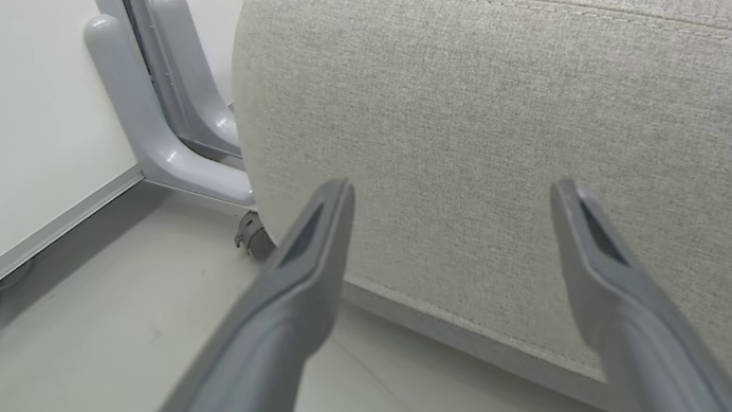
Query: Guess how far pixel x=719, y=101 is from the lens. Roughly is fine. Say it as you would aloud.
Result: nineteen centimetres
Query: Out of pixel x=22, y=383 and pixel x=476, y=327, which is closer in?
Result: pixel x=476, y=327
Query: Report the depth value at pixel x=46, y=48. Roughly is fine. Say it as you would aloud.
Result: fifty-one centimetres
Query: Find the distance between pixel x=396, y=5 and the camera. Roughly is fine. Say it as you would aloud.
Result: twenty-seven centimetres
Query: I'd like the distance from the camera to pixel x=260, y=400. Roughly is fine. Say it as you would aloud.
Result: seven centimetres
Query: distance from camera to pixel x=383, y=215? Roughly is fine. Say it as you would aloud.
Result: thirty-three centimetres
